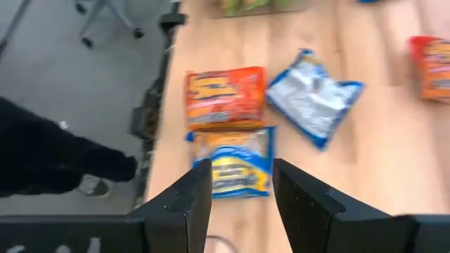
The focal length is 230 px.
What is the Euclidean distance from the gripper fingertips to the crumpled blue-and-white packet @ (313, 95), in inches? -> 11.4
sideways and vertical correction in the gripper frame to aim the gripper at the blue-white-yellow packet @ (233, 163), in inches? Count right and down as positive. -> [0.1, 4.2]
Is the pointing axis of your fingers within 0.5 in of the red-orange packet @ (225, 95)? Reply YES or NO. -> NO.
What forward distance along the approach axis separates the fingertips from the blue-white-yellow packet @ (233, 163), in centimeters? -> 19.3
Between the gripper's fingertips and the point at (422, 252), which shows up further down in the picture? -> The point at (422, 252).
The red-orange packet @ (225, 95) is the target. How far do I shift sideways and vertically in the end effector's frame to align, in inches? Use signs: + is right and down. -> [-0.3, 1.0]
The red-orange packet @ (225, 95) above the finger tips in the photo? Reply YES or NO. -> YES.
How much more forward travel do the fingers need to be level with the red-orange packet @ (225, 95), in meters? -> 0.275
